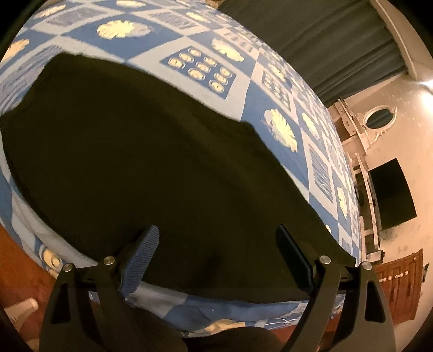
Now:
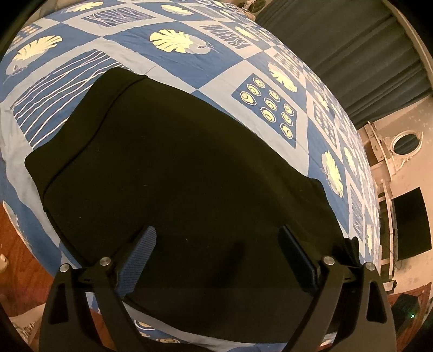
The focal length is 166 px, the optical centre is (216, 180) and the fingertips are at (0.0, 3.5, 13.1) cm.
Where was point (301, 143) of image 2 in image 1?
[236, 97]
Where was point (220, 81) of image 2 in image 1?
[151, 53]
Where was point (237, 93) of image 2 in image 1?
[166, 60]
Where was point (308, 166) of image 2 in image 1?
[241, 114]
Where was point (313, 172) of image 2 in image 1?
[249, 120]
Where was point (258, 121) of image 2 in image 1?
[182, 78]
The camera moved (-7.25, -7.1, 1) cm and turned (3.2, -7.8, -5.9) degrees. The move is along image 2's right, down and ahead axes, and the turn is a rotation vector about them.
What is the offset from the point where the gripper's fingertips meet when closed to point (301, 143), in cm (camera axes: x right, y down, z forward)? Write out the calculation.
Same point in image 1: (236, 97)
Lens distortion: too large to triangulate
Estimated depth ≈ 29.6 cm
Right of the camera ≈ 17.0 cm
Down from the camera ≈ -7.4 cm
Offset = (right, down, depth) - fingertips = (17.0, -7.4, 29.6) - (0.0, 3.5, 13.1) = (17.0, -10.9, 16.5) cm
Between the fingers? no
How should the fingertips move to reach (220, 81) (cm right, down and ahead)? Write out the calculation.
Same point in image 1: (151, 53)
Lens distortion: too large to triangulate
Estimated depth ≈ 24.1 cm
Right of the camera ≈ 0.6 cm
Down from the camera ≈ -16.5 cm
Offset = (right, down, depth) - fingertips = (0.6, -16.5, 24.1) - (0.0, 3.5, 13.1) = (0.6, -20.0, 11.0) cm
Between the fingers? no
